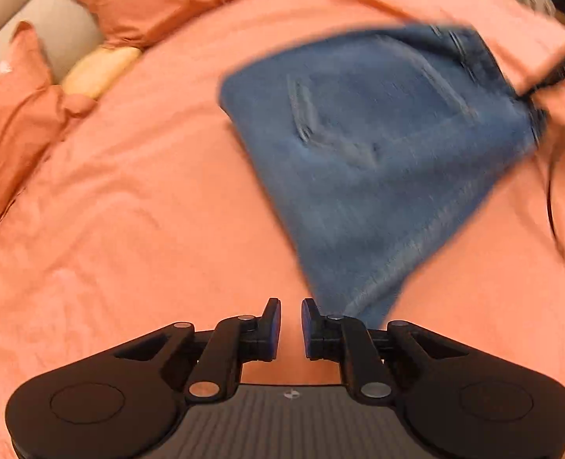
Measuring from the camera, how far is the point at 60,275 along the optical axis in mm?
310

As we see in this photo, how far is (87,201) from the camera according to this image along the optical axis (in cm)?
35.4

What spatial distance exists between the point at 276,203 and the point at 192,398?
0.573 feet

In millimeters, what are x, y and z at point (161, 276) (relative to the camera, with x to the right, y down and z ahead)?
(-117, 45, 263)

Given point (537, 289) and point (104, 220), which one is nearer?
point (537, 289)

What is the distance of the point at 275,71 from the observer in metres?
0.255

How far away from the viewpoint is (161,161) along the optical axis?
0.337 m

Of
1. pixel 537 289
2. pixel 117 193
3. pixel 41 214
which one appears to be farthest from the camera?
pixel 41 214

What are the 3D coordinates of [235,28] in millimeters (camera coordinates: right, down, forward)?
(-95, -397, 470)

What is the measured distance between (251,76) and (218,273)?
19.4cm

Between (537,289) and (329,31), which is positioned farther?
(329,31)

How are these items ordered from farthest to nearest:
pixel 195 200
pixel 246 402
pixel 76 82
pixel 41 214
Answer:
pixel 76 82 > pixel 41 214 > pixel 195 200 > pixel 246 402

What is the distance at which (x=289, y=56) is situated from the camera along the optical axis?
25.6 cm

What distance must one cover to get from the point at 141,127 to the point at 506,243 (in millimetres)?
477

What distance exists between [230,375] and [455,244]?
201 millimetres

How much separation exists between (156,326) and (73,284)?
0.159 m

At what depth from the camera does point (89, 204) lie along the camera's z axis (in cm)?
35.0

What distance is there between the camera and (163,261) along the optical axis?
27.0 cm

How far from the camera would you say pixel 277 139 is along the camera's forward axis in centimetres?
23.3

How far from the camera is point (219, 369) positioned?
6.7cm

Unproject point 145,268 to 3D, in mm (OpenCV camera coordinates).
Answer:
(-141, 39, 273)

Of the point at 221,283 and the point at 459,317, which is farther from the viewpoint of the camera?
the point at 221,283

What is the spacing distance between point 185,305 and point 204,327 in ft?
0.096
